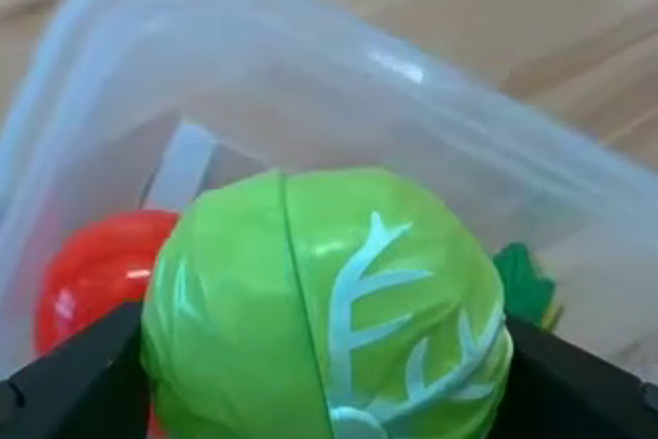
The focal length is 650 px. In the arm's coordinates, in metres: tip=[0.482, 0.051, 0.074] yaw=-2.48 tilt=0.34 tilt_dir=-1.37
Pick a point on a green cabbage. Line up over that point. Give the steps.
Green cabbage: pixel (326, 335)
Where the gripper would land: (316, 333)
Error right in the picture ≈ -0.006 m
Error up in the picture ≈ 0.007 m
Picture right, in the arm's axes = (cos(yaw), sin(yaw)) = (cos(-2.48), sin(-2.48)) = (-0.789, -0.614)
Picture up, in the arm's axes = (-sin(yaw), cos(yaw)) = (0.614, -0.789)
Move = error right × picture right + error up × picture up = -0.006 × (-0.789, -0.614) + 0.007 × (0.614, -0.789) = (0.009, -0.002) m
New position = tip + move = (0.482, 0.051) + (0.009, -0.002) = (0.491, 0.049) m
Distance to move = √(0.009² + (-0.002)²) = 0.009 m
Lined up before the move (within 0.02 m)? 0.009 < 0.02, so yes
